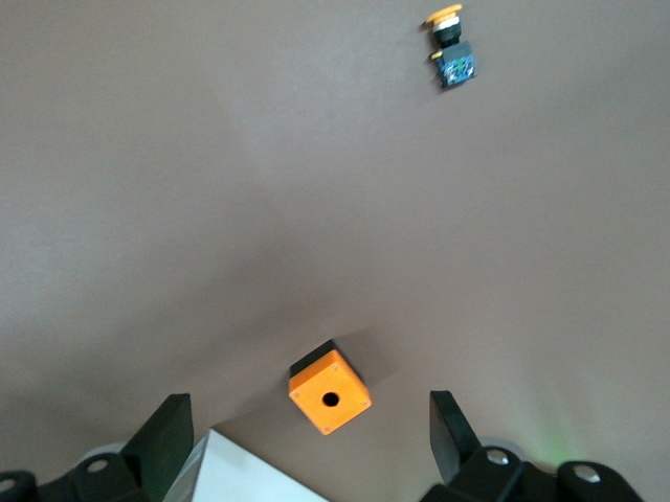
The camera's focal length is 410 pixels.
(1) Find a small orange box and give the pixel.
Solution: (328, 389)
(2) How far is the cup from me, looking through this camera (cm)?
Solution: I can't see the cup here.
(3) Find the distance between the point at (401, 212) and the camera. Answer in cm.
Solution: 51 cm
